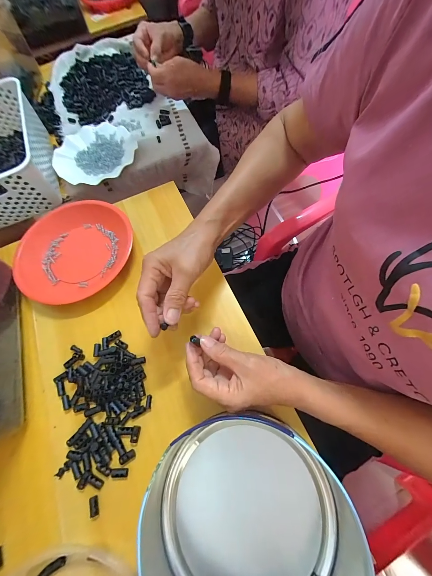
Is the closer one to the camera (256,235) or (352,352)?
(352,352)

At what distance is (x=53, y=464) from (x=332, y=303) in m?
0.392

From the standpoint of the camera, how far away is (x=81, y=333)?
0.356 meters

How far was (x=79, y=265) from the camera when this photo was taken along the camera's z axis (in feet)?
1.336

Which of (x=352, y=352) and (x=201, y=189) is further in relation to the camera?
(x=201, y=189)

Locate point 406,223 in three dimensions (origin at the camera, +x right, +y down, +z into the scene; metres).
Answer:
(0.139, -0.047, 0.172)

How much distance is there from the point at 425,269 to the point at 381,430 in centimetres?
18.3

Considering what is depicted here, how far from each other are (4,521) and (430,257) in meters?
0.501

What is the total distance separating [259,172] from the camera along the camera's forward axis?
13.00 inches

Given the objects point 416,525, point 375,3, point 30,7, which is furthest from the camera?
point 30,7

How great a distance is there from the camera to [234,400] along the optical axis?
250mm

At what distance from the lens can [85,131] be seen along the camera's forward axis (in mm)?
581

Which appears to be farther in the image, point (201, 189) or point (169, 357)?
point (201, 189)

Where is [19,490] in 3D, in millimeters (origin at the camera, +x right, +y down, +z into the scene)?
(-236, 243, 285)

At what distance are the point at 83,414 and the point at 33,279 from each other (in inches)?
8.96

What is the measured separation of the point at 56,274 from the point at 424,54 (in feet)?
1.608

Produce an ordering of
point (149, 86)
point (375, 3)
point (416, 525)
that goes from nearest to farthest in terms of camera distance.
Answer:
point (375, 3)
point (416, 525)
point (149, 86)

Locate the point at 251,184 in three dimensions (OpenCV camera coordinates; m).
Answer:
(0.049, -0.143, 0.328)

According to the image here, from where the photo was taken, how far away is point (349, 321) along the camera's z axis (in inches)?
9.92

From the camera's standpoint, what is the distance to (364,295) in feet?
0.719

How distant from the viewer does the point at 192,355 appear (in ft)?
0.881

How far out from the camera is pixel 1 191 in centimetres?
43.1

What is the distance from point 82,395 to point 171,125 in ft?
1.977
